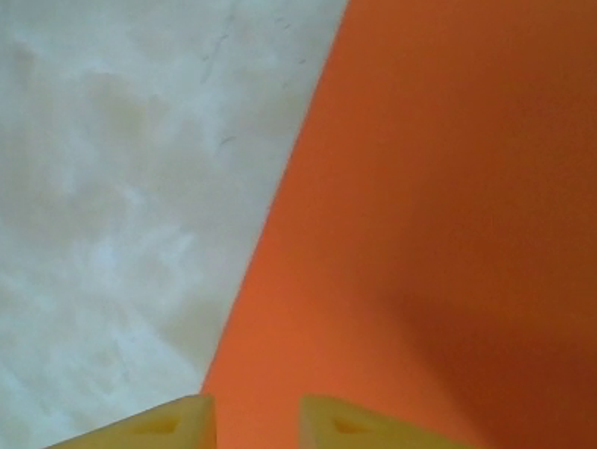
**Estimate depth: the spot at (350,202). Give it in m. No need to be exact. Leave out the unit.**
0.13

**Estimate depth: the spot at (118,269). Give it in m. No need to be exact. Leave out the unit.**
0.17

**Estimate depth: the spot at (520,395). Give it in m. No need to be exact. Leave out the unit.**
0.12

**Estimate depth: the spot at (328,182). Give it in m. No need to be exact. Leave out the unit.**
0.13

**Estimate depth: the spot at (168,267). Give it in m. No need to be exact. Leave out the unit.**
0.16

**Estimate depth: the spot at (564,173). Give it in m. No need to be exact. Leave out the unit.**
0.11

